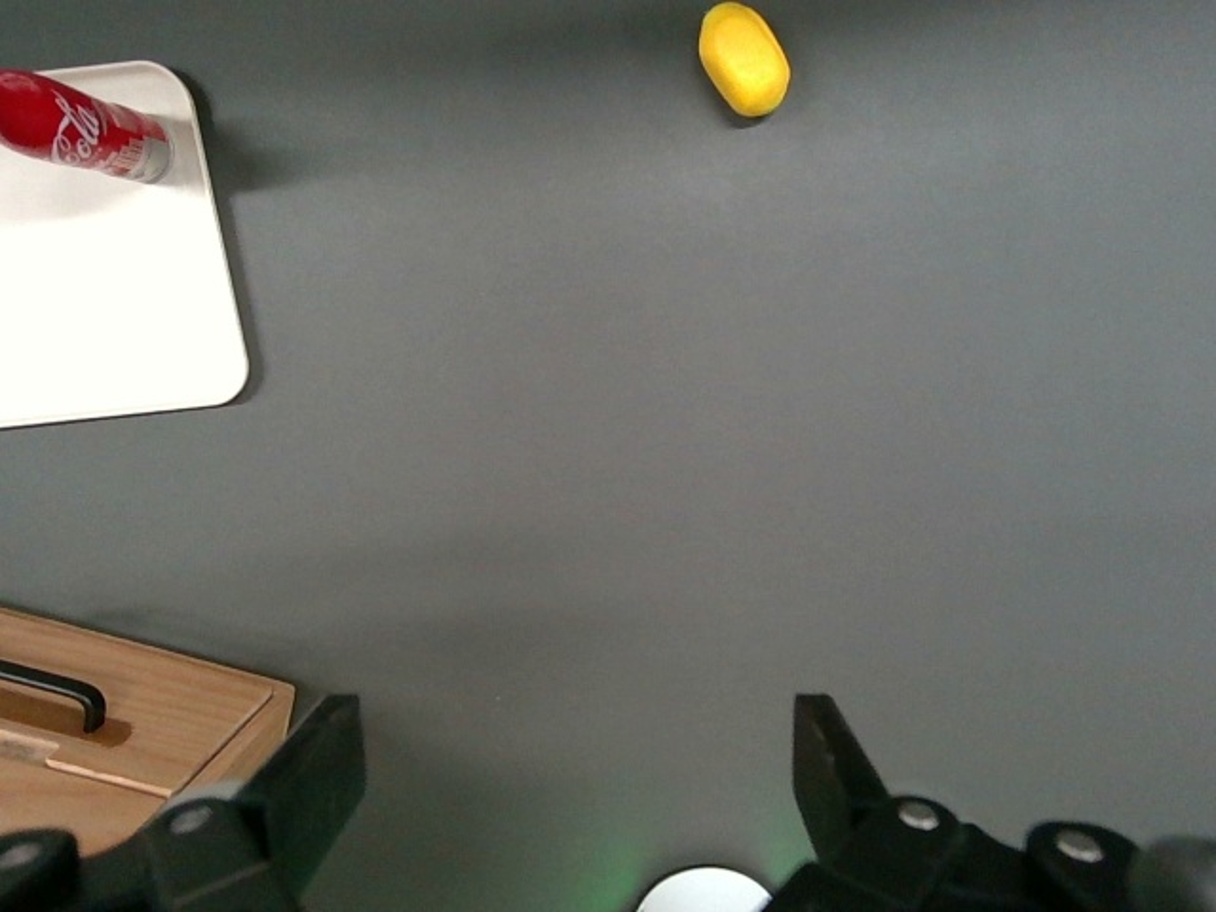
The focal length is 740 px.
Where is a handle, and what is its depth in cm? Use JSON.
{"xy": [86, 694], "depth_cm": 53.7}
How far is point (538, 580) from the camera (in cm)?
65.7
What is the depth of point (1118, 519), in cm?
64.5
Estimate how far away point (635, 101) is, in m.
0.573
